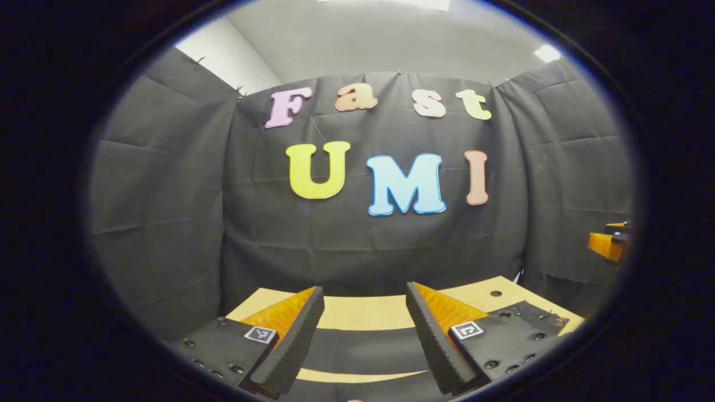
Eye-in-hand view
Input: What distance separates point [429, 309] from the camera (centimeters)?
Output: 9.4cm
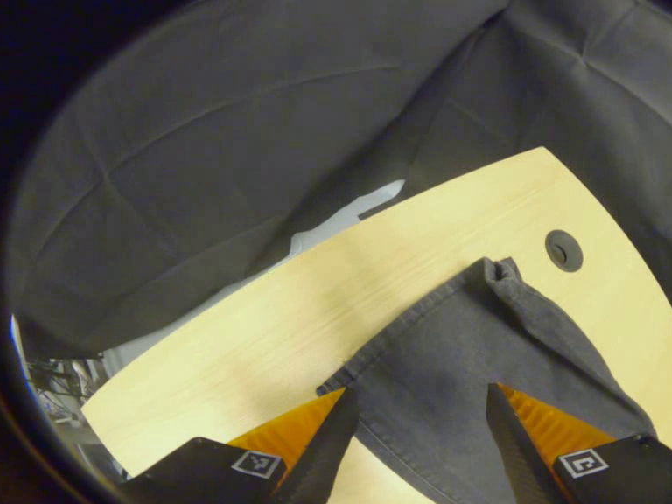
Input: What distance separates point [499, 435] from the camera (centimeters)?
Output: 8.3cm
